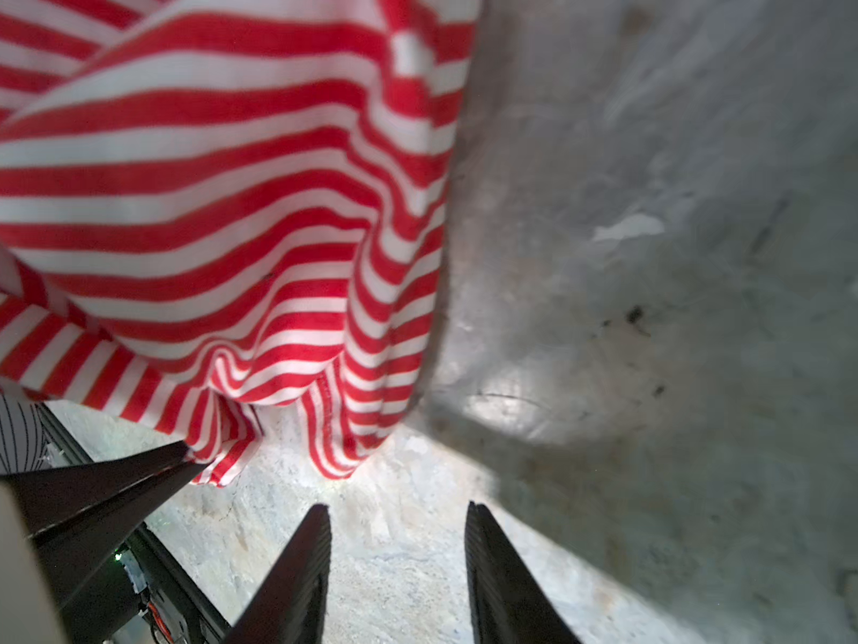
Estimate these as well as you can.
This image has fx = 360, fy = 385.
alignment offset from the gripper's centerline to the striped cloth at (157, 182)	4.4 centimeters to the left and 7.9 centimeters up
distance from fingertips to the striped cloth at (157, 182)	9.1 centimeters
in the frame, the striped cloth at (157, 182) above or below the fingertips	above
